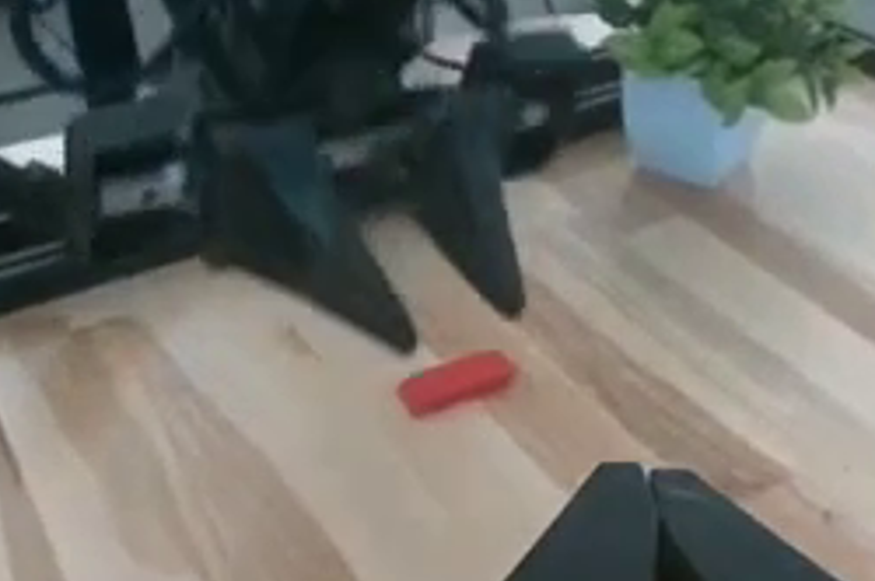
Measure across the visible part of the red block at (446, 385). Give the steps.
True size: about 5.3 cm
Edges: (402, 400), (515, 363)
Size in the image = sqrt((515 - 402)^2 + (400 - 363)^2) = 119 px
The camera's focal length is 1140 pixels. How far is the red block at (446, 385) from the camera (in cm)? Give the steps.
Distance = focal length * true size / size in the image = 1140 * 5.3 / 119 = 50.8 cm
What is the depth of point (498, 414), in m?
0.489
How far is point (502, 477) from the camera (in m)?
0.457
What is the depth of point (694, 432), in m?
0.481
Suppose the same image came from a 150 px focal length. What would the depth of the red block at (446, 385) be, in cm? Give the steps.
Distance = focal length * true size / size in the image = 150 * 5.3 / 119 = 6.7 cm
